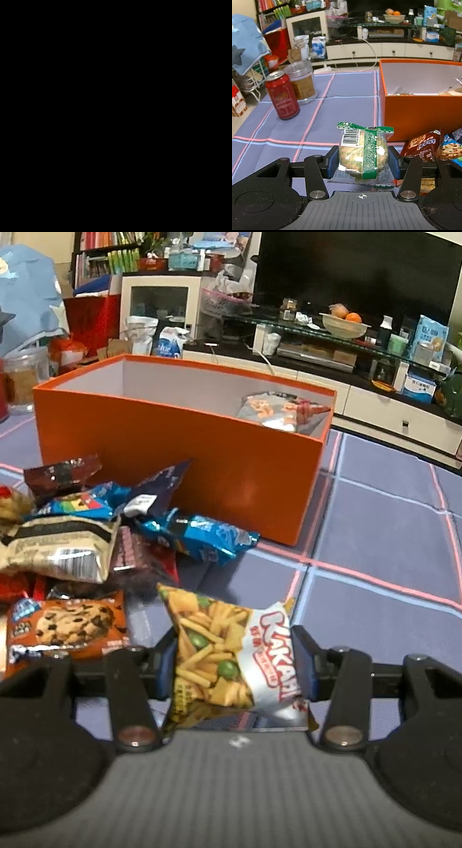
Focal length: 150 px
[INFO] the orange box @ (x=440, y=116) camera distance: 0.23 m
[INFO] the surface at (x=393, y=48) z-depth: 1.42 m
[INFO] 3D dist the surface at (x=243, y=108) to the red can @ (x=283, y=97): 1.22 m
[INFO] the red can @ (x=283, y=97) distance to camera: 0.35 m
[INFO] camera proximity the surface at (x=243, y=108) vs the surface at (x=392, y=155): the surface at (x=392, y=155)
[INFO] camera-to-surface at (x=345, y=18) distance: 1.49 m
